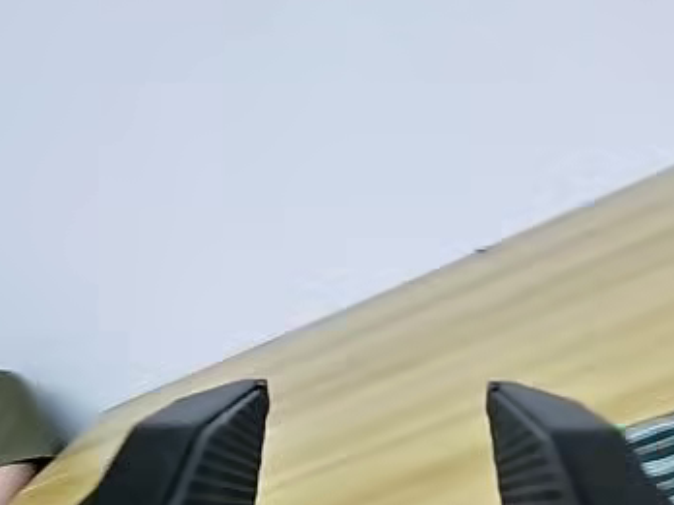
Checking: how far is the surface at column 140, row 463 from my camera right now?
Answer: approximately 6.6 centimetres
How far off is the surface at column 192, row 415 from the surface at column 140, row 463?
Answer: approximately 1.0 centimetres
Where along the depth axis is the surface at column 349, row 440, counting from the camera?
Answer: approximately 49.8 centimetres
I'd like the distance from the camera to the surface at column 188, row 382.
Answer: approximately 90.8 centimetres
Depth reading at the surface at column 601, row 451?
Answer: approximately 6.7 centimetres
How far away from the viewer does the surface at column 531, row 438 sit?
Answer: approximately 7.3 centimetres
